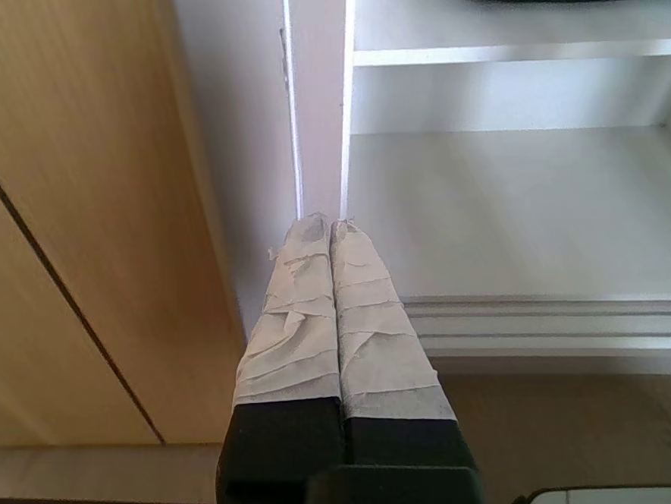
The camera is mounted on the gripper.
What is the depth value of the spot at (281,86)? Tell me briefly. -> 43.7 centimeters from the camera.
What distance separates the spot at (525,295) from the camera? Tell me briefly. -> The depth is 89.9 centimeters.
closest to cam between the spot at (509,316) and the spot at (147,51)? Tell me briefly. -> That would be the spot at (147,51).
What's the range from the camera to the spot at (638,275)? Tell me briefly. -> Around 93.0 centimeters.
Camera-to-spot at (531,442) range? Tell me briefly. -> 80.0 centimeters or so.
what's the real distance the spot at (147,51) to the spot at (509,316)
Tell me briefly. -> I get 75.2 centimeters.
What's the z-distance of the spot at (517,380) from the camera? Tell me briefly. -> About 87.3 centimeters from the camera.
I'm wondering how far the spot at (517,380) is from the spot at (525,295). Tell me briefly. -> Close to 14.6 centimeters.
